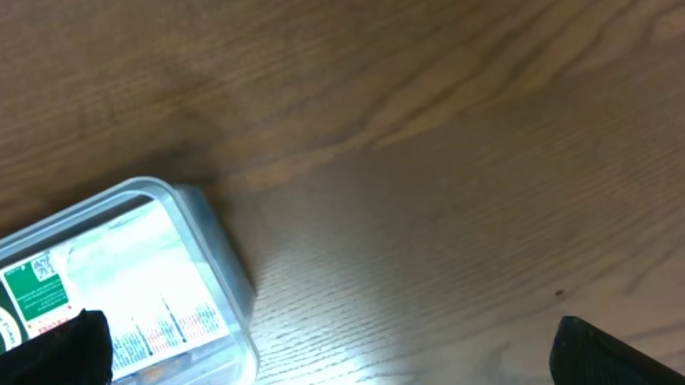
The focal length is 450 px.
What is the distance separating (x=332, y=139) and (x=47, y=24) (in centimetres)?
21.9

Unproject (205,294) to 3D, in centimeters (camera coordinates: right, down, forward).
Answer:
(-8.7, 6.5, 28.1)

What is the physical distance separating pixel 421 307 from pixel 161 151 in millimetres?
229

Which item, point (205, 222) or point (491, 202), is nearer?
point (205, 222)

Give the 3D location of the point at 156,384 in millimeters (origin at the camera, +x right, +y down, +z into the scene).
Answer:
(-136, 140, 321)

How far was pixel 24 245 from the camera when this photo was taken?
11.05 inches

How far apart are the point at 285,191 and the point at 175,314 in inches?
4.44

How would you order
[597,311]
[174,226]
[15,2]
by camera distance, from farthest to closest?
[597,311] → [15,2] → [174,226]

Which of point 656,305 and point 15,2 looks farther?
point 656,305

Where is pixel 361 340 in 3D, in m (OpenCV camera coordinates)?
(0.014, 0.115, 0.350)

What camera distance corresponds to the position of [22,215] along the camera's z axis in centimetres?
32.3

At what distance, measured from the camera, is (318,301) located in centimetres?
34.4

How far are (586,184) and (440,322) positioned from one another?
0.154m

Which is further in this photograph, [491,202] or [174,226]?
[491,202]

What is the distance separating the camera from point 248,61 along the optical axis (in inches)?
12.57

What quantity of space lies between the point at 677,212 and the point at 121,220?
405mm

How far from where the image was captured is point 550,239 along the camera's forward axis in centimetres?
34.8

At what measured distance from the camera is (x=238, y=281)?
30.8cm

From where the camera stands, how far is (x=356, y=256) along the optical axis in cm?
34.1

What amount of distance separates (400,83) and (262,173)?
4.80 inches

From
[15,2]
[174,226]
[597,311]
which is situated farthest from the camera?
[597,311]

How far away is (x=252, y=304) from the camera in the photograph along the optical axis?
32.7cm

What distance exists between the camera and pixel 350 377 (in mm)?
354
